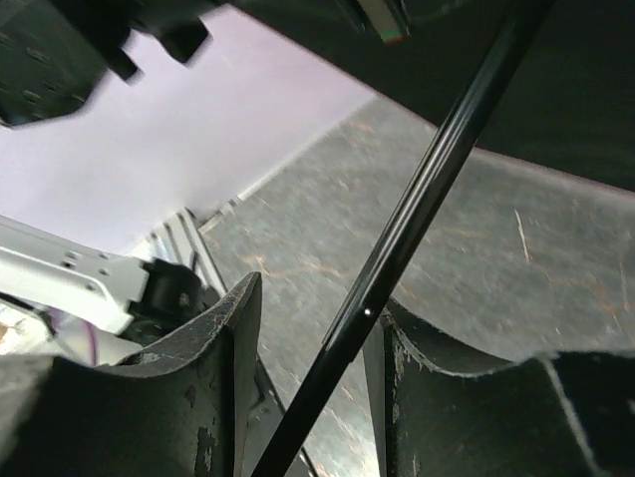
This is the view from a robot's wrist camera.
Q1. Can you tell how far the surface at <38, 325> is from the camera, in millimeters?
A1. 665mm.

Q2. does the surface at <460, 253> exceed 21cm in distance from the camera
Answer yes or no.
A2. Yes.

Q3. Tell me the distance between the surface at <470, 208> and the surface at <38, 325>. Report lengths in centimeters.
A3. 71.9cm.

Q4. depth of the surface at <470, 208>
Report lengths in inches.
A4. 18.2in.

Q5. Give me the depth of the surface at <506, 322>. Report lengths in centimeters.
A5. 36.9cm.

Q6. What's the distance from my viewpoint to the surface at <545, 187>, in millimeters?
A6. 439mm.

